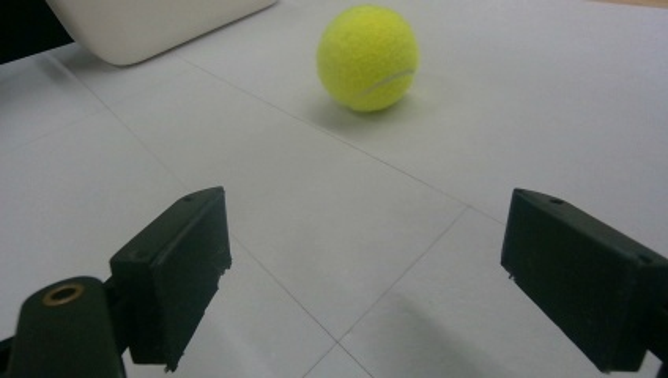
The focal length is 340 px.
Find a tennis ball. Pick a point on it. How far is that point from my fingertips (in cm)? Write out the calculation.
Where the fingertips would meet: at (360, 208), depth ≈ 11.2 cm
Tennis ball: at (367, 48), depth ≈ 19.9 cm
Ahead = object depth − fingertip depth = 19.9 − 11.2 = 8.7 cm
Right of the fingertips ≈ 1.1 cm
Down from the fingertips ≈ -8.9 cm
Total distance = √(ahead² + right² + down²) = √(8.7² + 1.1² + (-8.9)²) = 12.5 cm
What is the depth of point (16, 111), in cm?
32.2
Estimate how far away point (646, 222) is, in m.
0.153
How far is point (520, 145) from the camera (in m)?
0.201
